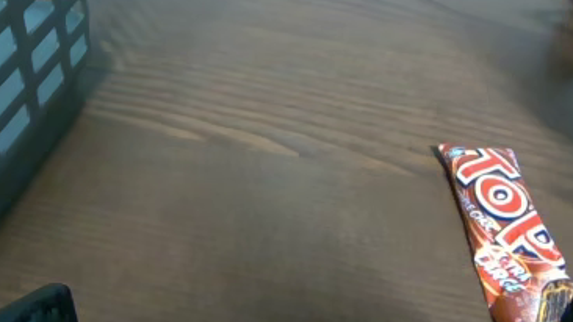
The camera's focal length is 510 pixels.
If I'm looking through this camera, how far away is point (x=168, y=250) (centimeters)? It's roughly 26.9 centimeters from the lens.
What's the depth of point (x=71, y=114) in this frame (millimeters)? I'd say 319 millimeters.
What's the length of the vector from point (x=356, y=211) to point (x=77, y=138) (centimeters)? Looks like 17.6 centimeters.
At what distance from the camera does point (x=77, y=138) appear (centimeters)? Looks like 31.9 centimeters.
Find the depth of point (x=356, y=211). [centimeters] Estimated at 29.6 centimeters.
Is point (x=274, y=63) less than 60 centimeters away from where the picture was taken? Yes
